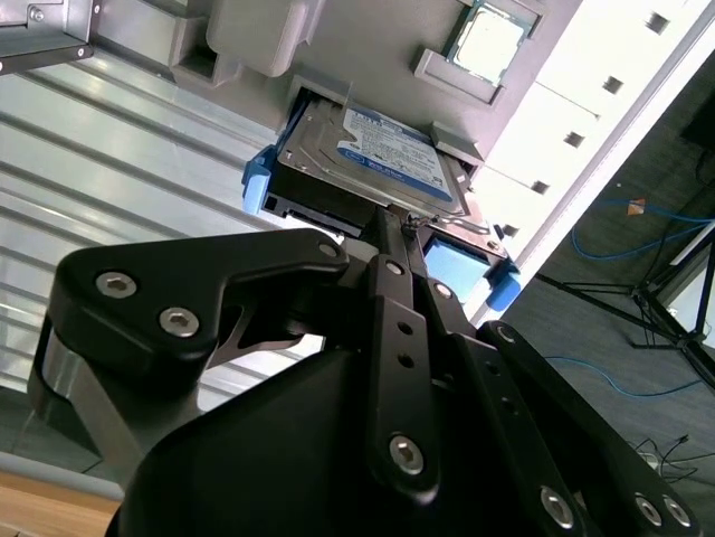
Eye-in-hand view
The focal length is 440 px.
**Question:** Which is at less depth: the spot at x=315, y=93 or the spot at x=483, y=180?
**Answer:** The spot at x=315, y=93

**Question:** Estimate, in the real 3D scene, the distance from the chip seen at x=492, y=34 to the spot at x=477, y=346. Measure in mm.
**Answer:** 227 mm

**Question:** Which one is more in the foreground, the spot at x=96, y=333 or the chip seen at x=492, y=34?
**Answer:** The spot at x=96, y=333

**Question:** Is the camera closer to the spot at x=477, y=346 than to the spot at x=634, y=90?
**Answer:** Yes

**Question:** quick check: the spot at x=524, y=228 or the spot at x=158, y=24 closer to cam?
**Answer:** The spot at x=158, y=24

